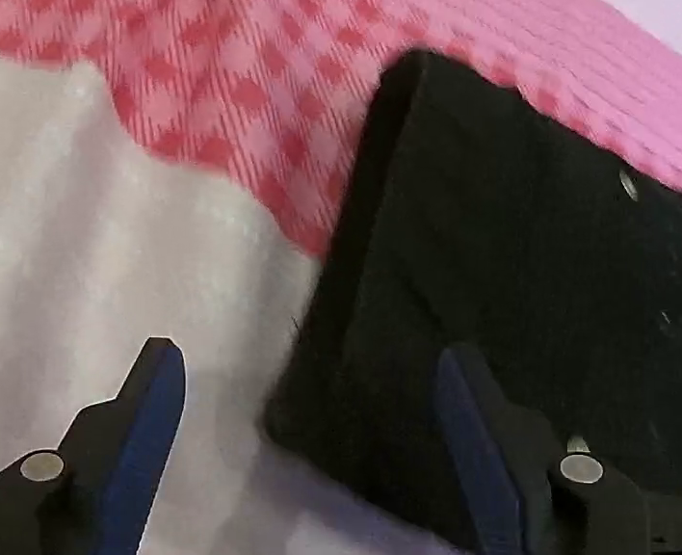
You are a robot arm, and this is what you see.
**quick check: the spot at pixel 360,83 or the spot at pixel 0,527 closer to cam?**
the spot at pixel 0,527

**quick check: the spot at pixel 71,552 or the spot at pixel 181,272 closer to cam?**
the spot at pixel 71,552

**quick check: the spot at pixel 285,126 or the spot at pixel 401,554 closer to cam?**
the spot at pixel 401,554

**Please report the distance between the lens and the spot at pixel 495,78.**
approximately 27.9 cm

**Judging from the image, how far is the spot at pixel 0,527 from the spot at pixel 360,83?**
approximately 22.4 cm

